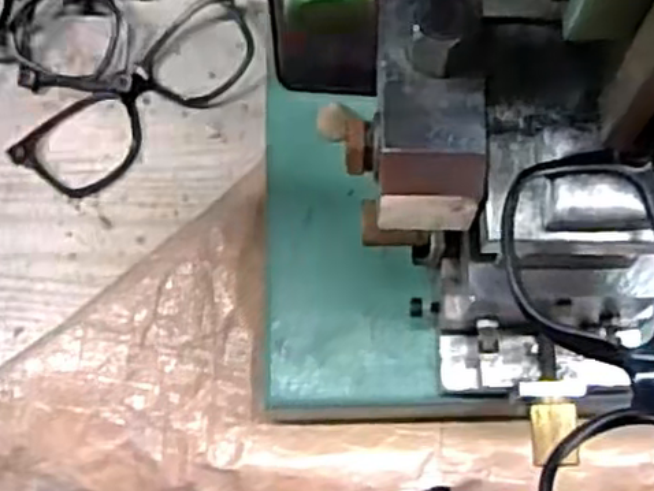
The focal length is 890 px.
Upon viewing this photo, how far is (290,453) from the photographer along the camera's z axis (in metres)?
0.411

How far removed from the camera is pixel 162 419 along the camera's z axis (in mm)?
414

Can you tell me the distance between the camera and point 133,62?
47.7 centimetres

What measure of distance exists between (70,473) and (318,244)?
0.160 metres

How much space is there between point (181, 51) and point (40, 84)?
0.075 meters

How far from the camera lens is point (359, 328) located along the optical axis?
1.287ft

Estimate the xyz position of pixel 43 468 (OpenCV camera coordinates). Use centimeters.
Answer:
(-13.4, 10.5, 41.8)

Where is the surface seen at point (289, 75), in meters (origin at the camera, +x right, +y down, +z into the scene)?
(-0.017, -0.078, 0.414)

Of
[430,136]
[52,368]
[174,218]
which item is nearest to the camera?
[430,136]

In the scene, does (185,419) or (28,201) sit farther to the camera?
(28,201)

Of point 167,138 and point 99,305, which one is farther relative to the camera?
point 167,138

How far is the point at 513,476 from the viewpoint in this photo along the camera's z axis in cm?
40.1

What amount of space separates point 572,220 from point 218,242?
0.222 metres

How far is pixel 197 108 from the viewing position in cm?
47.4

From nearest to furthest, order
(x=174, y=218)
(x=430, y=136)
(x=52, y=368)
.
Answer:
(x=430, y=136) < (x=52, y=368) < (x=174, y=218)

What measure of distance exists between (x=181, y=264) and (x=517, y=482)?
0.624ft

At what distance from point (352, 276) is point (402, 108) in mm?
149

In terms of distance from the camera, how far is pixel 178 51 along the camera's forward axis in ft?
1.570

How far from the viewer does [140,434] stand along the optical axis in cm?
41.3

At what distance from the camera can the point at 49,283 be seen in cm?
45.0

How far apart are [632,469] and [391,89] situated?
9.38 inches

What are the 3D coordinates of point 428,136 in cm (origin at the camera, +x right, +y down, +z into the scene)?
(3.0, -3.2, 25.8)

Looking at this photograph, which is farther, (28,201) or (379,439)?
(28,201)
